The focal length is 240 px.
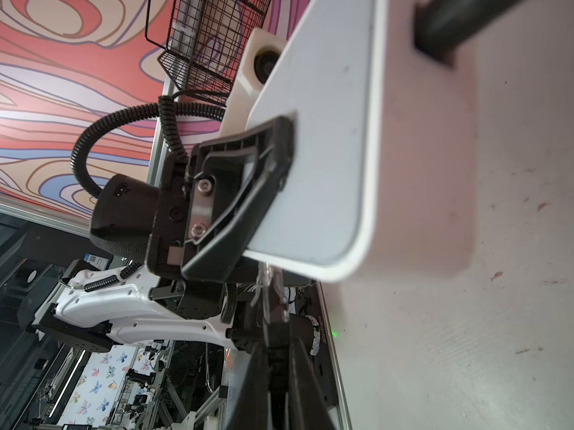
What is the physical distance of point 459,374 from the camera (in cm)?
22.9

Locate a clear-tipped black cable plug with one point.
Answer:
[272, 298]

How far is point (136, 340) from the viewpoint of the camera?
1.082ft

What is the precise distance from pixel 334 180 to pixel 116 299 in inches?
12.81

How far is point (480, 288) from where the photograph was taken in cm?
23.6

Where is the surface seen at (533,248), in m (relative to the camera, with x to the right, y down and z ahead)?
(0.202, 0.026, 0.211)

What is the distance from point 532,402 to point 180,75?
567 mm

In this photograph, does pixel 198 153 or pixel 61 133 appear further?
pixel 61 133

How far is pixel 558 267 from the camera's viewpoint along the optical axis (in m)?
0.20

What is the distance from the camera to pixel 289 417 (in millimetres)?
75

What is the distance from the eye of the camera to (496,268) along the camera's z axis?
22.9 cm

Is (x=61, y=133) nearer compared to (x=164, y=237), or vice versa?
(x=164, y=237)

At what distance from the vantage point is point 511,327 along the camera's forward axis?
20.8 cm

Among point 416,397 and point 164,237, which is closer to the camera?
point 164,237

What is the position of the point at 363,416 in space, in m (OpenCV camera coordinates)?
(0.092, 0.228, 0.300)

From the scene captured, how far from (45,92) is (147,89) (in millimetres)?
198

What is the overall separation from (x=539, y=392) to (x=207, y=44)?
1.815 ft

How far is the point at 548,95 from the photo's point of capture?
0.24 metres
